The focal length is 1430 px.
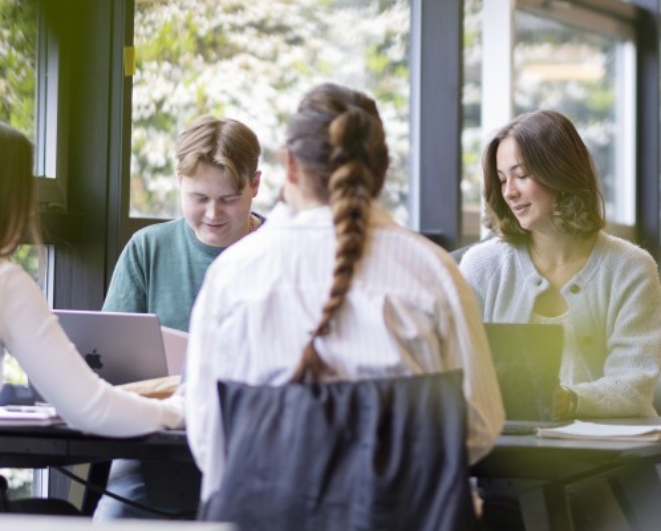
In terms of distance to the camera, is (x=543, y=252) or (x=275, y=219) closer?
(x=275, y=219)

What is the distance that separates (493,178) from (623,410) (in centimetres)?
62

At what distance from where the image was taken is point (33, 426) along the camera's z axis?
247 centimetres

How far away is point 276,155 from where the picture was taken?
4.78 m

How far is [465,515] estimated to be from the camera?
181 cm

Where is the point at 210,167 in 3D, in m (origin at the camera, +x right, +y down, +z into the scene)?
(-0.26, -0.21, 3.20)

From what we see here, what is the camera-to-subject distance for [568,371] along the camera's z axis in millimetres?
2955

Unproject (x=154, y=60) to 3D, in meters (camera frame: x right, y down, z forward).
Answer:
(-0.51, -0.59, 4.22)

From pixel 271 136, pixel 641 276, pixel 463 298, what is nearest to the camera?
pixel 463 298

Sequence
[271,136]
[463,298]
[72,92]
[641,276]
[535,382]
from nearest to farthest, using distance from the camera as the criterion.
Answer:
1. [463,298]
2. [535,382]
3. [641,276]
4. [72,92]
5. [271,136]

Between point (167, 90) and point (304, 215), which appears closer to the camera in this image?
point (304, 215)

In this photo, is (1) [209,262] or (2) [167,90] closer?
(1) [209,262]

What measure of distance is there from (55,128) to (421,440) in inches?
95.9

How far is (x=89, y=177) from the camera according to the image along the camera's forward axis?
405 centimetres

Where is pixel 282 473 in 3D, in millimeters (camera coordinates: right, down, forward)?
(-64, 272, 1864)

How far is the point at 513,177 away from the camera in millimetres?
3020

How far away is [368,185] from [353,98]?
0.14m

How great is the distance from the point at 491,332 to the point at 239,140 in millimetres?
1005

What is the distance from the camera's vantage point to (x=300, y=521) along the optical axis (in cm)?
184

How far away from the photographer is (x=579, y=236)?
3.03 metres

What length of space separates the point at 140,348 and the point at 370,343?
33.6 inches

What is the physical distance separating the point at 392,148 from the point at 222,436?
3592 mm

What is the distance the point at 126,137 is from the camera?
4084mm
